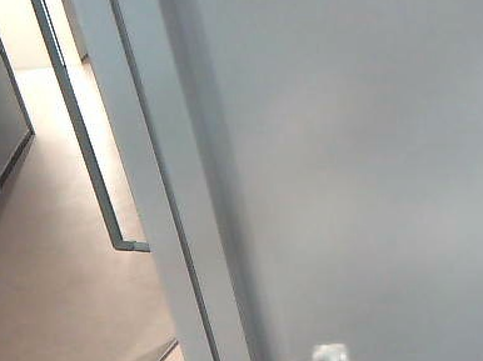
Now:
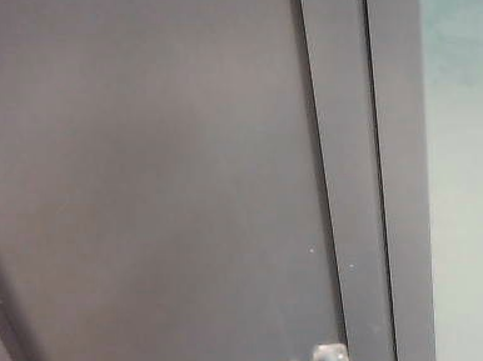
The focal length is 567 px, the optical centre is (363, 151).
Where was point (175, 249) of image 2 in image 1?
out of view
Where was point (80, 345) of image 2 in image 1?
out of view
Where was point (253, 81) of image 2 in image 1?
out of view
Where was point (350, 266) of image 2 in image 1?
out of view
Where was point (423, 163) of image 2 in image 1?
out of view
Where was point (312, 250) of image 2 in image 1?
out of view
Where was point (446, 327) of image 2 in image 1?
out of view
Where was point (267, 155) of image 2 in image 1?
out of view
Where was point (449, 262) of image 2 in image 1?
out of view
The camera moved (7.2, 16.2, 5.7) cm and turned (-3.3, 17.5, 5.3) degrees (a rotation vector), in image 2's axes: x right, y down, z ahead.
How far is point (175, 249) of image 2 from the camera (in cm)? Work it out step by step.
In image 1: out of view, so can't triangulate
Depth by eye ≈ 32.5 cm
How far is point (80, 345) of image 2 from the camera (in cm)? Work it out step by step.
In image 1: out of view, so can't triangulate
Depth by eye ≈ 35.8 cm
